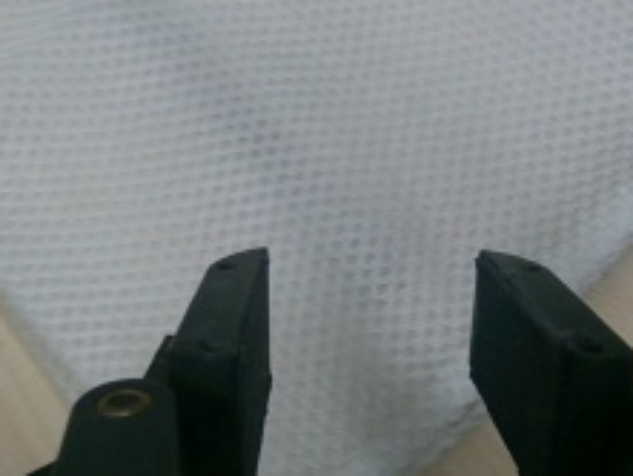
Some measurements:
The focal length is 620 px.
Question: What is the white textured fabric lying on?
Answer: A light tan, wood-like surface

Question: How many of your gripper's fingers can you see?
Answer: Two

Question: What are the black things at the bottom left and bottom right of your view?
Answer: The gripper's fingers

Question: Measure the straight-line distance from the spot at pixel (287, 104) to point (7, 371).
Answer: Around 10.1 centimeters

